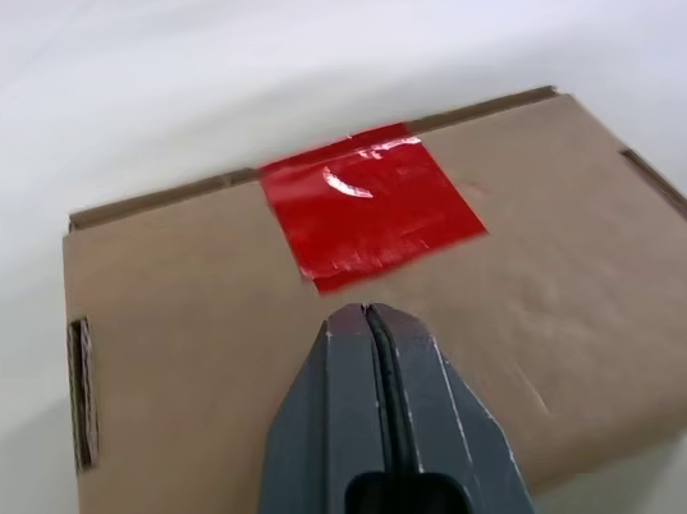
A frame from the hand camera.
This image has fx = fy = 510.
To fit around the red tape near 365,202, the fingers should spread 2 in.
The estimated depth of the red tape near 365,202 from the camera is 5 in.
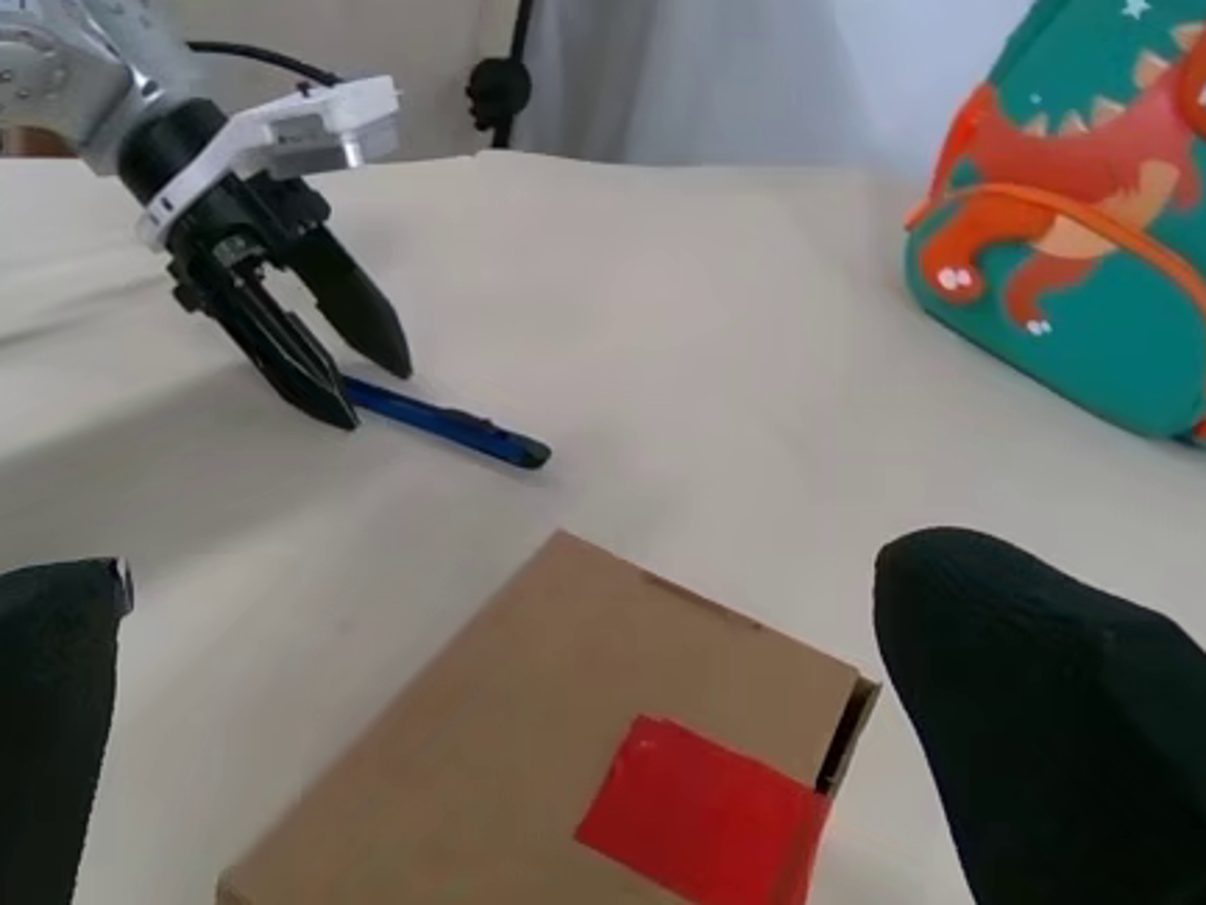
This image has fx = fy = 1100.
The estimated depth of the red tape near 717,828 from the camera is 9 in.
